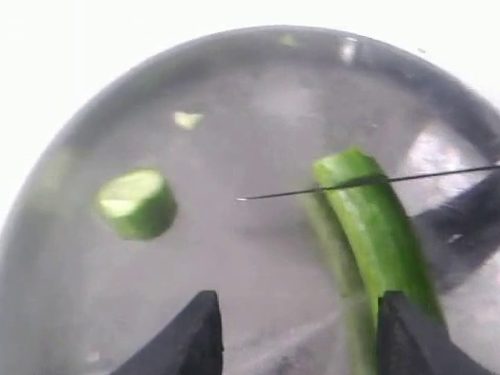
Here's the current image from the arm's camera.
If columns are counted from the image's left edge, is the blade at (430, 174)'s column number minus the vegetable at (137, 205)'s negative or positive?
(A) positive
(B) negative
A
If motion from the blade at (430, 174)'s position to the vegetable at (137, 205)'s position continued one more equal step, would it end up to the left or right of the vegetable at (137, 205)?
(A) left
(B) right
A
